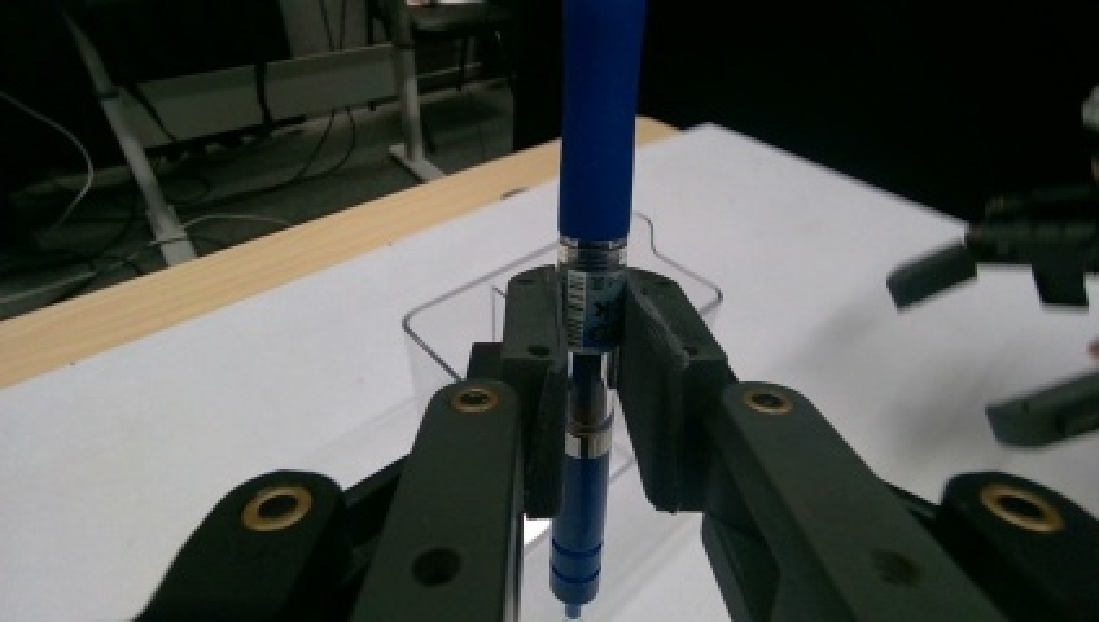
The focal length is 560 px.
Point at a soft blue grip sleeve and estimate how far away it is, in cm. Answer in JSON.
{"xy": [597, 213], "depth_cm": 8.9}
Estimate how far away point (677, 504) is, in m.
0.082
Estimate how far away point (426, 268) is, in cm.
39.6
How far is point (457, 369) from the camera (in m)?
0.234
